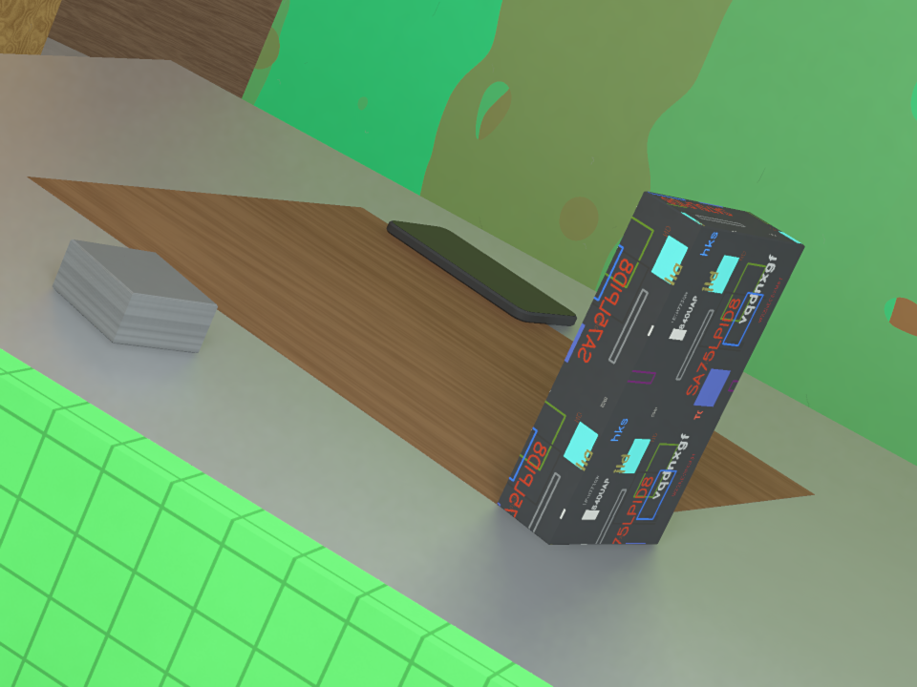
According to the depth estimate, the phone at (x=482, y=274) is 1.599 metres from the camera.
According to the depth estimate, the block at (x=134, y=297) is 1.159 metres from the camera.
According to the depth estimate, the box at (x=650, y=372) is 1.144 metres from the camera.
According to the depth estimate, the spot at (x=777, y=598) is 1.236 metres from the camera.
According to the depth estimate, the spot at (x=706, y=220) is 1.129 metres from the camera.
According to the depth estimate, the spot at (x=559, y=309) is 1.598 metres from the camera.
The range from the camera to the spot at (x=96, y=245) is 1.206 metres.
